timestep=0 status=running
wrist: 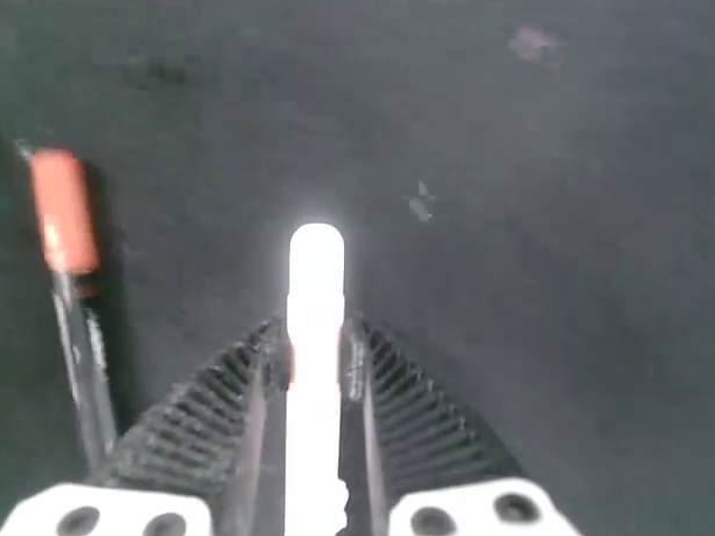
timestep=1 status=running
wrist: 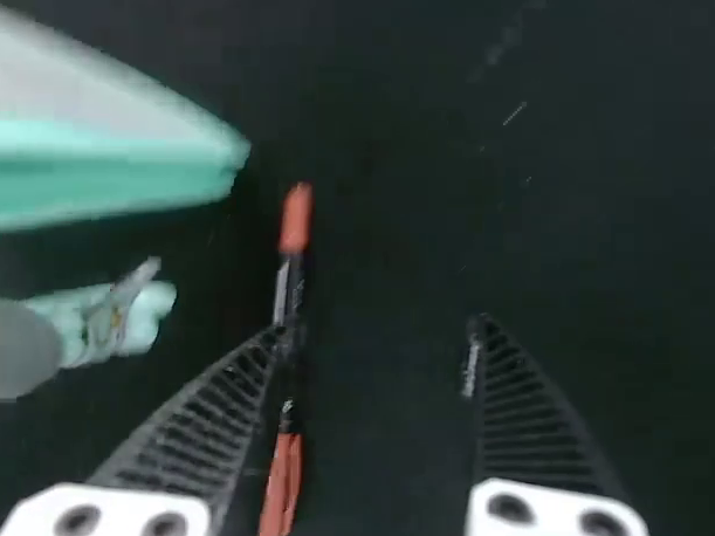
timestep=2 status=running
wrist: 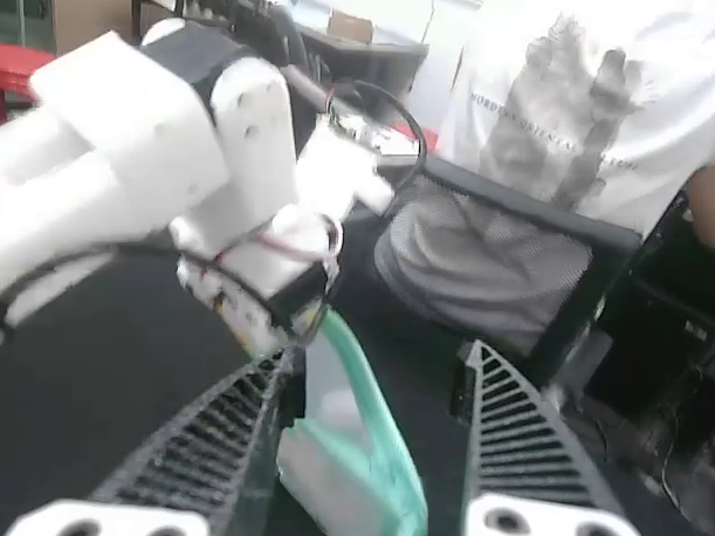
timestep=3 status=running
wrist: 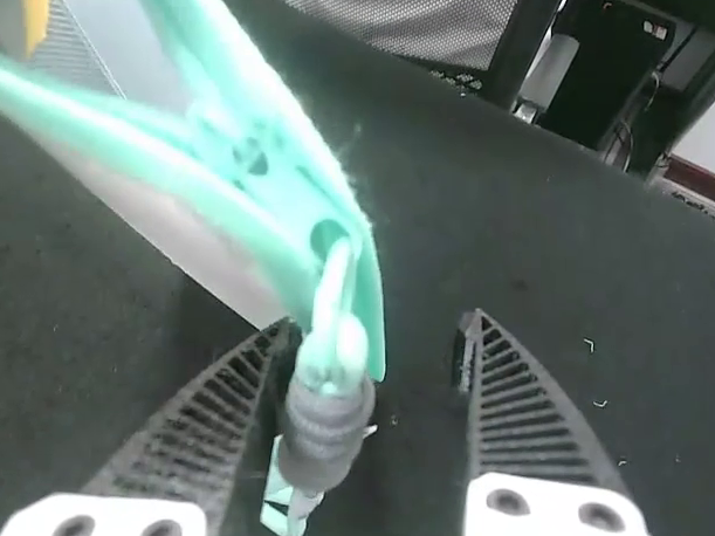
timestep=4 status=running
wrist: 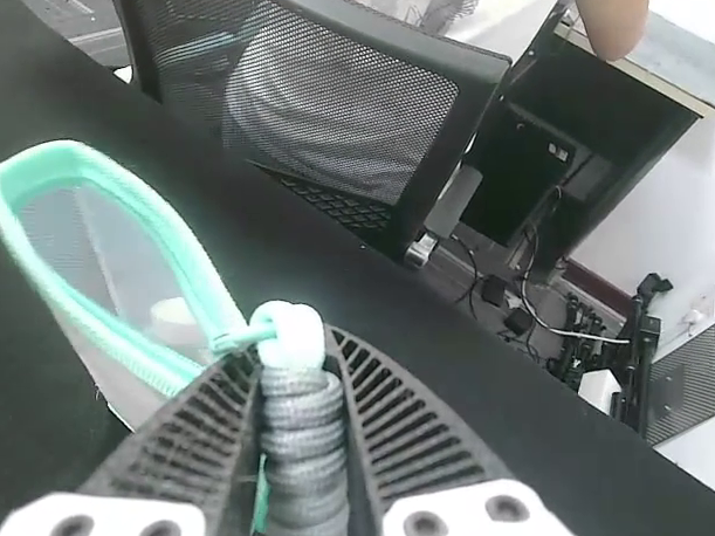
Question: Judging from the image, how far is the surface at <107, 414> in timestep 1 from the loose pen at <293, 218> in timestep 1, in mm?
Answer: 104mm

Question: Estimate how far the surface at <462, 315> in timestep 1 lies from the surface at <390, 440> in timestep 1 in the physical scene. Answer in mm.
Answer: 57mm

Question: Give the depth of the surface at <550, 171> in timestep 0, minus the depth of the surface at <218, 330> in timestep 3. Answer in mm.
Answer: -143mm

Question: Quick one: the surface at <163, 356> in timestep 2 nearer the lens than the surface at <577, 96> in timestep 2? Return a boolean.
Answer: true

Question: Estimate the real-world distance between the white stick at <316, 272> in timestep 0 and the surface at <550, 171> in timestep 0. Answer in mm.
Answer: 58mm

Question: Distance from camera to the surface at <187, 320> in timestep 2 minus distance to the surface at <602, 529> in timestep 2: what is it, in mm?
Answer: 414mm

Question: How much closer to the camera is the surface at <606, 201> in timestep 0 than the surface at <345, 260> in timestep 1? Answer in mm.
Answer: 93mm

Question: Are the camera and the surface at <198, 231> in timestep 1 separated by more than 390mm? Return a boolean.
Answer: false

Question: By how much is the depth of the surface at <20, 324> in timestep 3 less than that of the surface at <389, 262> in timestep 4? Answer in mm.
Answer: 249mm

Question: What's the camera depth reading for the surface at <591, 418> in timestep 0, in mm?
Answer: 139mm

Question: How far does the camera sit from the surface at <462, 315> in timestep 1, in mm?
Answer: 217mm

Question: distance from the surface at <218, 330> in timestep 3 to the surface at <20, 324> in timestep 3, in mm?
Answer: 91mm

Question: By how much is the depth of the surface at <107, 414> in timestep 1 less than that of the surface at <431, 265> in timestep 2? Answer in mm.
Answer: 518mm

